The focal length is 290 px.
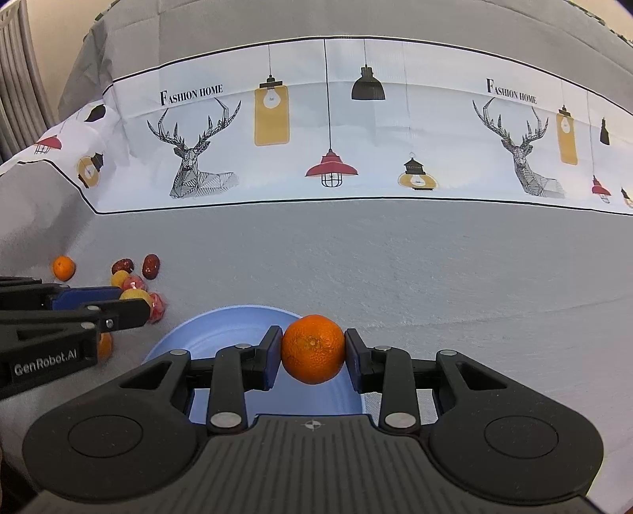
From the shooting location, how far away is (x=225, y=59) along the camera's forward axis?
0.43 m

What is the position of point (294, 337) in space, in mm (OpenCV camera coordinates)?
(-8, 32, 128)

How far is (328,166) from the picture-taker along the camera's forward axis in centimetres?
45.7

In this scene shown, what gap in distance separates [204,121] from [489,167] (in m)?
0.52

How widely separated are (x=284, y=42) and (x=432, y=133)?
0.30 meters

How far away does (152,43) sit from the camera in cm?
39.2

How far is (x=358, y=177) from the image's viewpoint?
0.45m

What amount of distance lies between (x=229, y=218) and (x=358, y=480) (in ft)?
1.31

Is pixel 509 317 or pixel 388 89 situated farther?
pixel 388 89

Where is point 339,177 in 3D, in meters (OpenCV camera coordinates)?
(0.042, -0.134, 0.447)

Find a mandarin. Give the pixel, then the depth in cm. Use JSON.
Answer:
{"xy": [313, 349], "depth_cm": 12.3}

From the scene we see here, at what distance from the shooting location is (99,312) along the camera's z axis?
126 millimetres

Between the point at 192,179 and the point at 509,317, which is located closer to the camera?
the point at 509,317

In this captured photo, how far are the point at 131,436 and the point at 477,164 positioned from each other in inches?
21.94

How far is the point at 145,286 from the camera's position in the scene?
32.0cm

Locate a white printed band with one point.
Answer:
[356,131]

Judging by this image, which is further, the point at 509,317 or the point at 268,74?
the point at 268,74

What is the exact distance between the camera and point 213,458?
4.5 cm

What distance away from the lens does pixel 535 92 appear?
0.39 m
